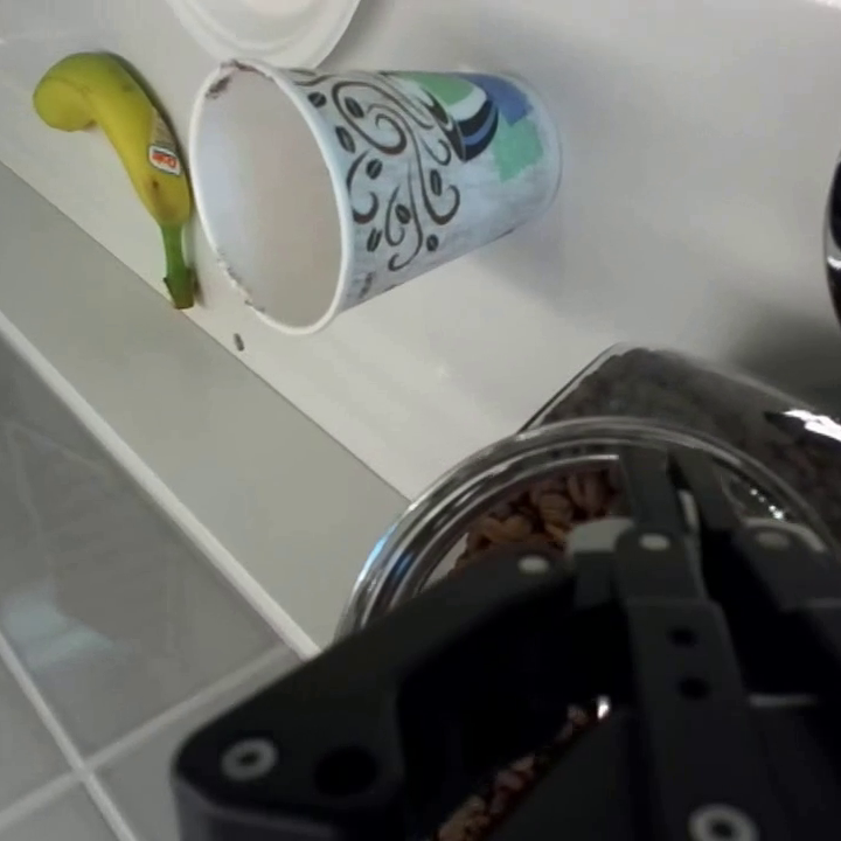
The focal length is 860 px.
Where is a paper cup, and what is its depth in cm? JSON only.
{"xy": [365, 171], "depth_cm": 25.3}
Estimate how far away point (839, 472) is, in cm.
21.9
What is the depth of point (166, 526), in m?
0.464
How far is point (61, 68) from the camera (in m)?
0.545
